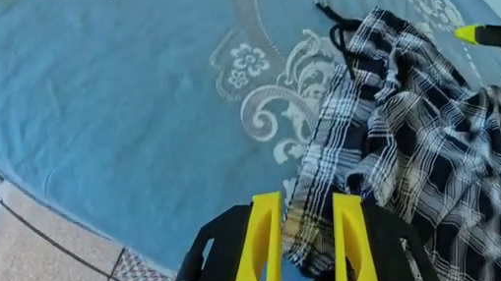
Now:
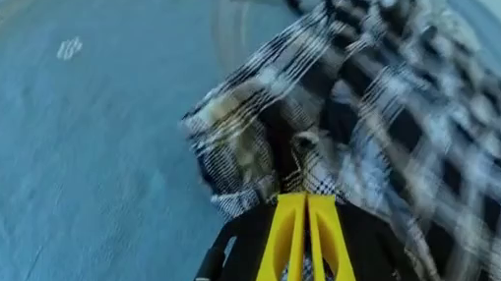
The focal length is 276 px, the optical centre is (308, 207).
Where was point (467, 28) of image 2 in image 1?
[454, 12]
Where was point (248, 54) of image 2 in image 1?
[260, 11]
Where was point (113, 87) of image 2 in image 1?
[155, 20]
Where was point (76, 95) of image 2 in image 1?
[125, 23]
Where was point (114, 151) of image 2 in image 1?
[155, 60]
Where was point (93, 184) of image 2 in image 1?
[136, 79]
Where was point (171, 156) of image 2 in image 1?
[198, 67]
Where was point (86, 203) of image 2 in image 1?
[129, 91]
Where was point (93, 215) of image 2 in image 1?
[134, 99]
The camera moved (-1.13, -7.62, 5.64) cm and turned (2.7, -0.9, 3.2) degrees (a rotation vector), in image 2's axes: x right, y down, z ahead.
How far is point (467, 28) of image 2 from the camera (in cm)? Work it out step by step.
Match in image 1: (454, 12)
Lens distortion: too large to triangulate
Depth ≈ 44.7 cm
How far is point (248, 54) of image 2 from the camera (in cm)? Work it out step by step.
Match in image 1: (260, 11)
Lens distortion: too large to triangulate
Depth ≈ 21.8 cm
